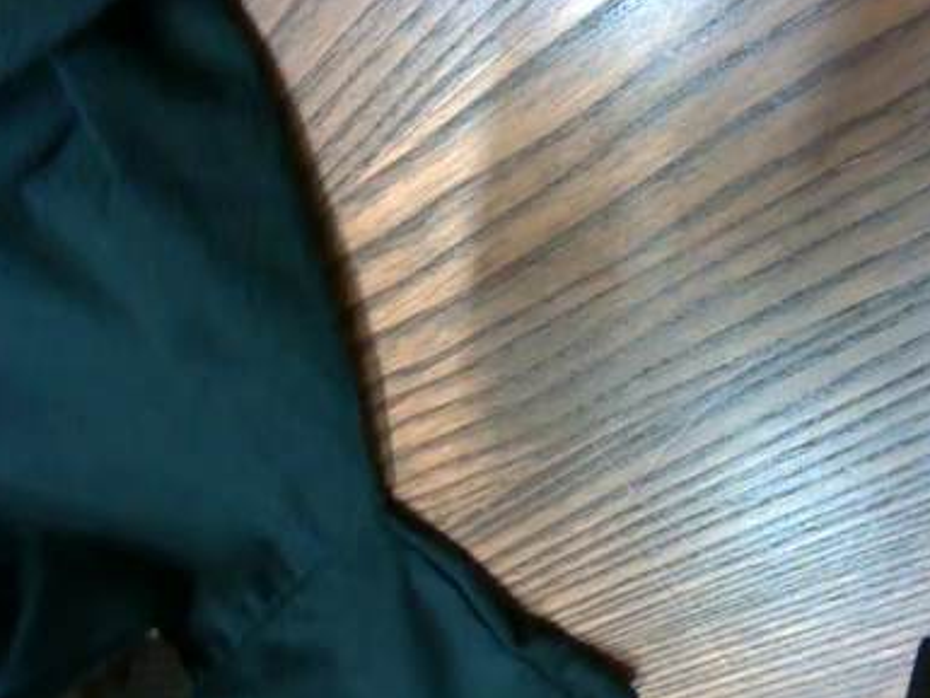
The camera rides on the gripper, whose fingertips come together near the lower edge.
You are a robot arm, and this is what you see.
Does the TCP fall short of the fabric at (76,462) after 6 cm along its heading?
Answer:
Yes
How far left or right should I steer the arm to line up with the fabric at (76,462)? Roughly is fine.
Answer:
5 in left
